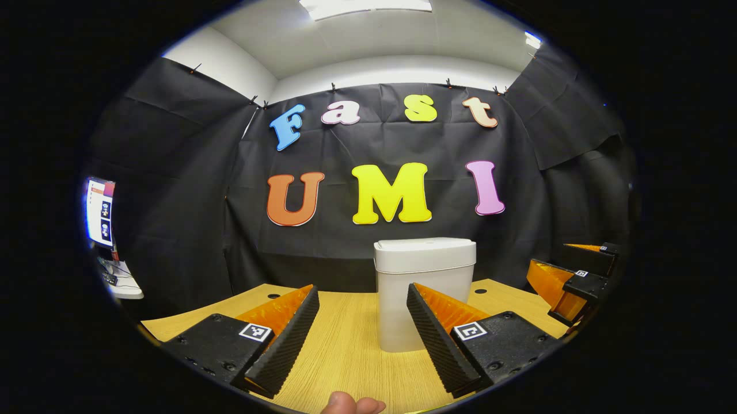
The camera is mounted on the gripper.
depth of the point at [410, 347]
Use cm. 26.0
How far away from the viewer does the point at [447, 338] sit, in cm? 6.5
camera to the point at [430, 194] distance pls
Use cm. 74.6
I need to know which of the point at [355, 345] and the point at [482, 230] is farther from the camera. point at [482, 230]
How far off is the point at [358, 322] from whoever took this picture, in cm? 43.6
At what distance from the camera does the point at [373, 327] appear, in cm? 40.4
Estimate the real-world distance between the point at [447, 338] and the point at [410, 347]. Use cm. 30.9
